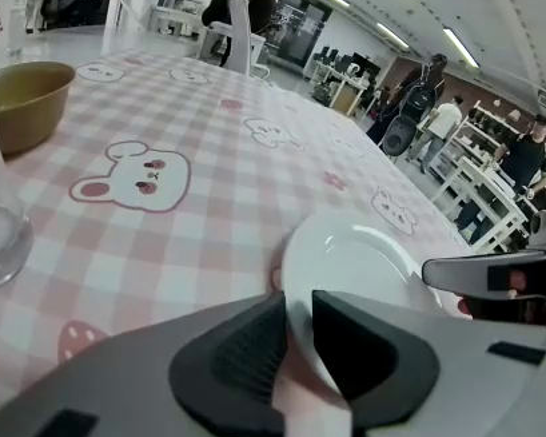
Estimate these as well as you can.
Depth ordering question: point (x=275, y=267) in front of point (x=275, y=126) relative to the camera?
yes
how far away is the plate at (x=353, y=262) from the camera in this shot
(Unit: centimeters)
about 15.0cm
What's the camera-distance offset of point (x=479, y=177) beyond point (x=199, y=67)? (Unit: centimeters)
about 90.0cm
